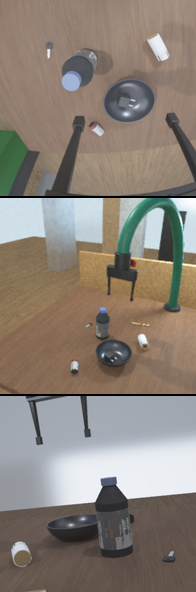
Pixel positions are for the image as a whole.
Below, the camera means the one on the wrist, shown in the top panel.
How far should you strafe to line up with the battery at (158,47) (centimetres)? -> Right by 9.7 centimetres.
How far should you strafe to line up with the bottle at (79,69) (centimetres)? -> Left by 6.8 centimetres.
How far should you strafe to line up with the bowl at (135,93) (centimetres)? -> Right by 5.9 centimetres.
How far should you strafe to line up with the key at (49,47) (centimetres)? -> Left by 17.5 centimetres.
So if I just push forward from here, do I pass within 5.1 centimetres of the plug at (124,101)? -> No.
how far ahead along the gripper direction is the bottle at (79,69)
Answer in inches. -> 4.0 inches.
